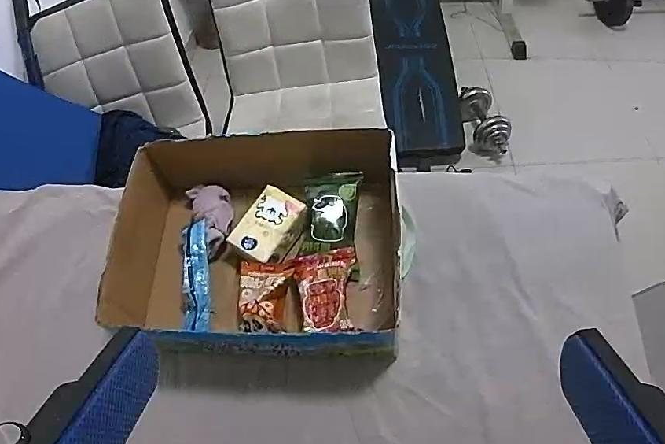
**hey, quick one: which side does the cardboard box at 141,288 need to scoot toward to be centred horizontally in the picture?**
Right.

**Relative to the cardboard box at 141,288, tell me if the green snack bag at 328,195 is right or left in the image.**
Right.

**Down or up in the picture: which way must the cardboard box at 141,288 go to end up at the green snack bag at 328,195?**
Up.

**Does the green snack bag at 328,195 measure under 4.8 cm across?**
No.

